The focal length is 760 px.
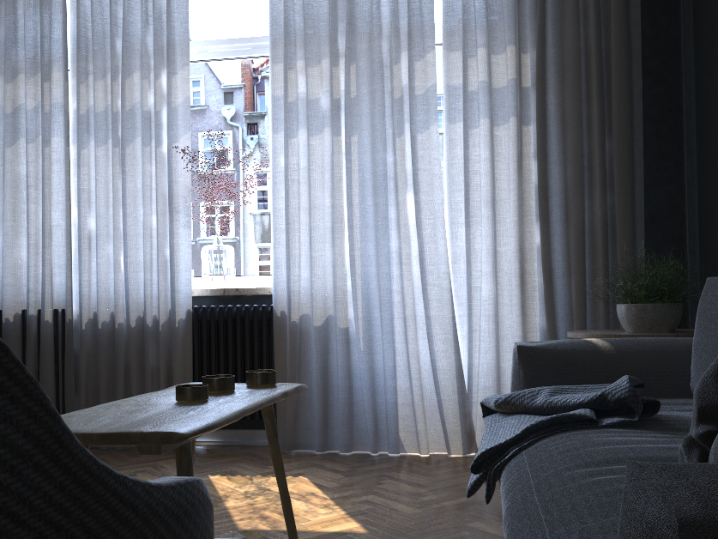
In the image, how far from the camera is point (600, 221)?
3580mm

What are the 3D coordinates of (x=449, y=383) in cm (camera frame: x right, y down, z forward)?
(44, 55, 364)

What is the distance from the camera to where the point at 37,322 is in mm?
4117

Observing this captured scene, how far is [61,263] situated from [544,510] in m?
3.43

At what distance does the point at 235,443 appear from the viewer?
159 inches

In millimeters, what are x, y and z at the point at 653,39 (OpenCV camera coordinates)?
(1464, -1140, 3806)

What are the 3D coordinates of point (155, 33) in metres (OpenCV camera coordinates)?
(-1.05, -1.22, 4.00)

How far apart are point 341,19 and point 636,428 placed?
109 inches

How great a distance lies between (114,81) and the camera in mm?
4030

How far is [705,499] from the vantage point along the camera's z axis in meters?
0.51

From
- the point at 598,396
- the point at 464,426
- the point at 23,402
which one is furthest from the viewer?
the point at 464,426

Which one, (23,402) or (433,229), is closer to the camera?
(23,402)

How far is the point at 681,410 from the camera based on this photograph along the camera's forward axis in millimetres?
2122

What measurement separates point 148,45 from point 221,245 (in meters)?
1.11

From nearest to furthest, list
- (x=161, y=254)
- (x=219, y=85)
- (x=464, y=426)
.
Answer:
(x=464, y=426) < (x=161, y=254) < (x=219, y=85)

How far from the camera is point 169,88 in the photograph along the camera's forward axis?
13.1 ft

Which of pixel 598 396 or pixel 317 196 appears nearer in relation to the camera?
pixel 598 396

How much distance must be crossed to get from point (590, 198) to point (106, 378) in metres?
2.62

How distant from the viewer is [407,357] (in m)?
3.69

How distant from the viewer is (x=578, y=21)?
365 cm

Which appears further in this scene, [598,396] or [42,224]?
[42,224]

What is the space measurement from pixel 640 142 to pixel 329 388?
75.7 inches

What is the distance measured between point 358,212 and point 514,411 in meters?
1.78
